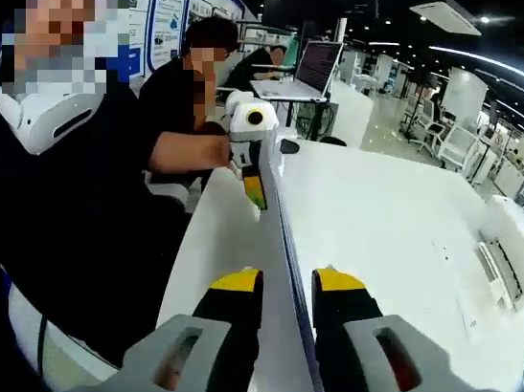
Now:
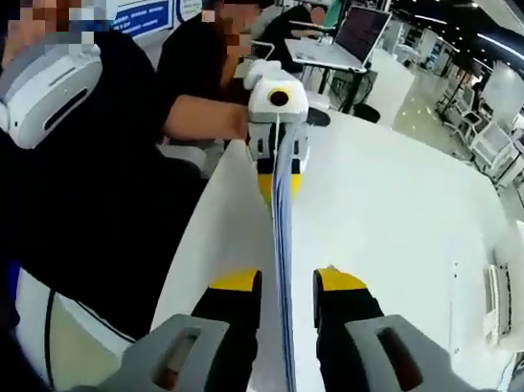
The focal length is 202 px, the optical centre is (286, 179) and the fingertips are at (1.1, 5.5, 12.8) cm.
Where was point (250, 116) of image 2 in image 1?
[231, 136]
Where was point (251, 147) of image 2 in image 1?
[235, 162]
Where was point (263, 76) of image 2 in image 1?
[240, 102]
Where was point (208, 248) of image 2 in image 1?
[204, 261]
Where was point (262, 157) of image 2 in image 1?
[245, 165]
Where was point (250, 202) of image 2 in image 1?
[241, 220]
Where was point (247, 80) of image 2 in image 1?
[227, 107]
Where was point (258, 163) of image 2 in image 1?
[243, 172]
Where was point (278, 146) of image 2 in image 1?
[258, 158]
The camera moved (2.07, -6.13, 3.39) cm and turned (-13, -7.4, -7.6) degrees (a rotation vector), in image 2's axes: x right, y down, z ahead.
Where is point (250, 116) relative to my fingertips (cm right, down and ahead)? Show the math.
In image 1: (231, 136)
Lens distortion: small
Corrected for the turn = (231, 136) rotated by (13, 7.4, 7.6) degrees = (265, 81)
Shift in y = 81 − 116 = -35 px
Pixels from centre = 81 − 179 = -98 px
Depth = (focal length × move down − pixels from centre × move ahead) ÷ shift = (202 × (-6.13) − (-98) × 3.39) ÷ (-35) = (-1238.26 − (-332.22)) ÷ (-35) = -906.04 ÷ (-35) = 25.9 cm
Right of the camera ≈ -4.8 cm
Down from the camera ≈ -8.5 cm
From the fingertips = (right, down, depth) − fingertips = (-4.8, -8.5, 25.9) − (1.1, 5.5, 12.8) = (-5.9, -14.0, 13.1) cm
Between the fingers? no
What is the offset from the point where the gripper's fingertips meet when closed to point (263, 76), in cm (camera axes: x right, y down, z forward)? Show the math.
In image 1: (240, 102)
Lens distortion: large, but it mostly cancels out here
Corrected for the turn = (240, 102) rotated by (13, 7.4, 7.6) degrees = (278, 41)
Shift in y = 41 − 76 = -35 px
Pixels from centre = 41 − 179 = -138 px
Depth = (focal length × move down − pixels from centre × move ahead) ÷ shift = (202 × (-6.13) − (-138) × 3.39) ÷ (-35) = (-1238.26 − (-467.82)) ÷ (-35) = -770.44 ÷ (-35) = 22.0 cm
Right of the camera ≈ -2.7 cm
Down from the camera ≈ -12.5 cm
From the fingertips = (right, down, depth) − fingertips = (-2.7, -12.5, 22.0) − (1.1, 5.5, 12.8) = (-3.8, -18.0, 9.2) cm
Between the fingers? no
